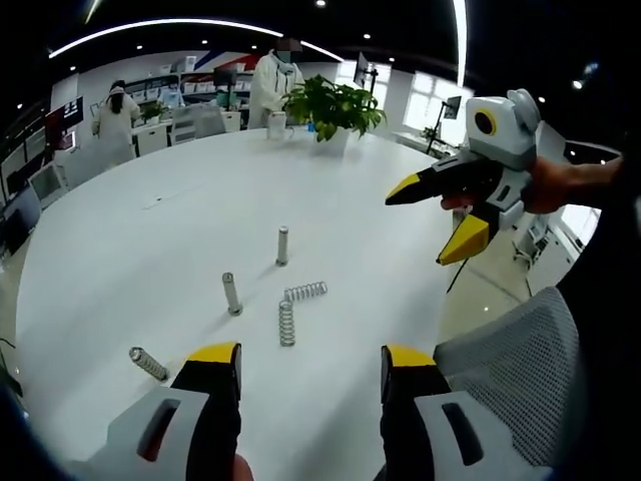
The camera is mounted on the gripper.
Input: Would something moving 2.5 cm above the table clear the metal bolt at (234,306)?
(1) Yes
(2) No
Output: (2)
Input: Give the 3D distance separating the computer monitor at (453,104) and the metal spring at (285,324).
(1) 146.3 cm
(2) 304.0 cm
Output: (2)
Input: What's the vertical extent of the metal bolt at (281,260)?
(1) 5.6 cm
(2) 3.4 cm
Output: (1)
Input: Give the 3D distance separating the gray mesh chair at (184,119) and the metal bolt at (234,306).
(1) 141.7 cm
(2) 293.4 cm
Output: (2)
